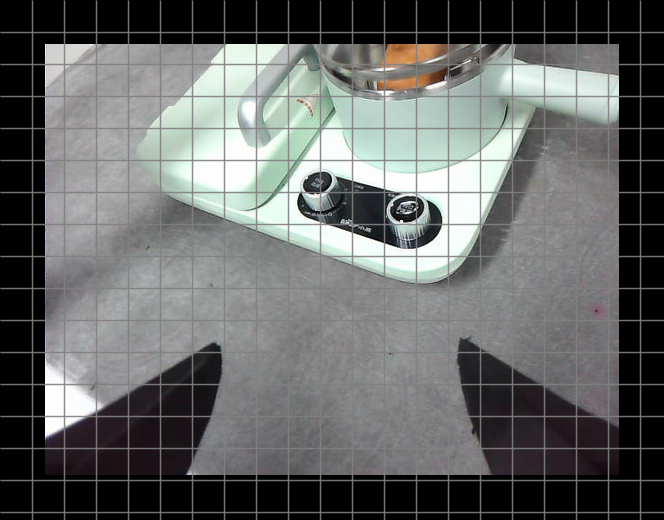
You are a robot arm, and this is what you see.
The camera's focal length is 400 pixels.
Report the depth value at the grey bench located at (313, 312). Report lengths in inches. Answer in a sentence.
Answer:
From where the picture was taken, the grey bench located at (313, 312) is about 14.7 inches away.
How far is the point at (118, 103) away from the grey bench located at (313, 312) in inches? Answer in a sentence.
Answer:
The grey bench located at (313, 312) lies at a distance from the point at (118, 103) of about 20.8 inches.
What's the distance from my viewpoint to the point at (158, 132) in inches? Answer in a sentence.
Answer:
The distance between the lens and the point at (158, 132) is 17.0 inches.
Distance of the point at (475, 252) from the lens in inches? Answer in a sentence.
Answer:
Measured from the camera, the point at (475, 252) is 14.3 inches away.
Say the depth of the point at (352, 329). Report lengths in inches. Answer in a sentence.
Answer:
In this image, the depth of the point at (352, 329) is roughly 14.0 inches.
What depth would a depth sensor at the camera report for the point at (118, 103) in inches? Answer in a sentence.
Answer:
In this image, the depth of the point at (118, 103) is roughly 25.8 inches.
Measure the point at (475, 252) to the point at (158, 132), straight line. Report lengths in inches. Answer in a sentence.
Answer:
Measured in 3D, the distance from the point at (475, 252) to the point at (158, 132) is 13.6 inches.
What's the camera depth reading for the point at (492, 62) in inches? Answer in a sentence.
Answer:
Relative to the camera, the point at (492, 62) sits at a depth of 11.3 inches.
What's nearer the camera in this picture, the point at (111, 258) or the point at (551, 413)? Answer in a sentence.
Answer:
Of the point at (111, 258) and the point at (551, 413), the camera is closer to the point at (551, 413).
